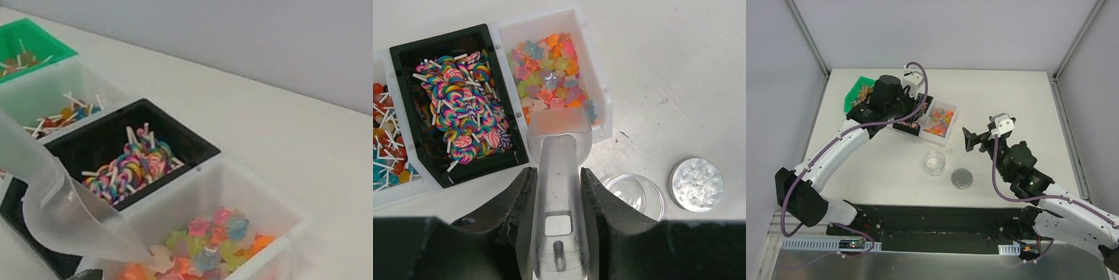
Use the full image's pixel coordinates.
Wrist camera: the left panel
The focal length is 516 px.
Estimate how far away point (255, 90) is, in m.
0.718
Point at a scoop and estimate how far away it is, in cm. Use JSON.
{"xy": [60, 211], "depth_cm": 31.2}
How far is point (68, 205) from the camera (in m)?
0.311
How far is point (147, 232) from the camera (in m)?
0.459
